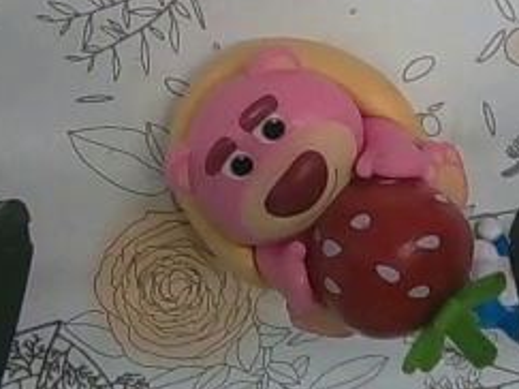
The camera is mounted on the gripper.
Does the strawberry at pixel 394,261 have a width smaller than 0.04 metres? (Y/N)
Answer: Y
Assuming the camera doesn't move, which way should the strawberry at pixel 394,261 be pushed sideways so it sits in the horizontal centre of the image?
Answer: left
